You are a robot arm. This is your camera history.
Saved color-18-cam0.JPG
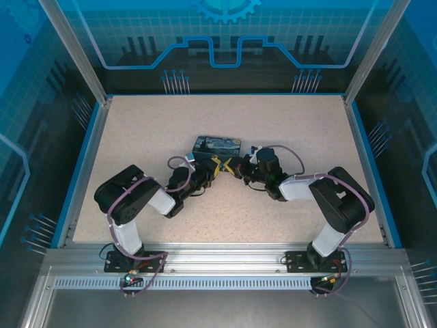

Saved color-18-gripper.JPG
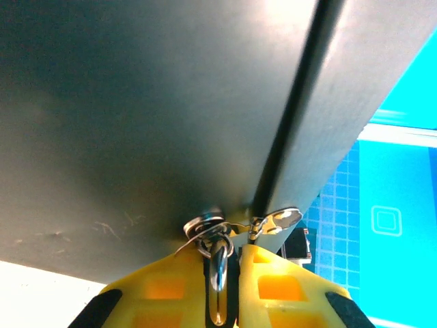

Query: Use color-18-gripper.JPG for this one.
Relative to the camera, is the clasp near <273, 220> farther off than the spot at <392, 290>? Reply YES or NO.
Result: NO.
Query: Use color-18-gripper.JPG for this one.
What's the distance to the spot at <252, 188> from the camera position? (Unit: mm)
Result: Approx. 72 mm.
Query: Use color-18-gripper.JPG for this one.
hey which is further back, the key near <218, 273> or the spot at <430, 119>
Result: The spot at <430, 119>.
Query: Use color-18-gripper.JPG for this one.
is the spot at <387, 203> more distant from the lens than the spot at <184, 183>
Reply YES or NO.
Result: YES.
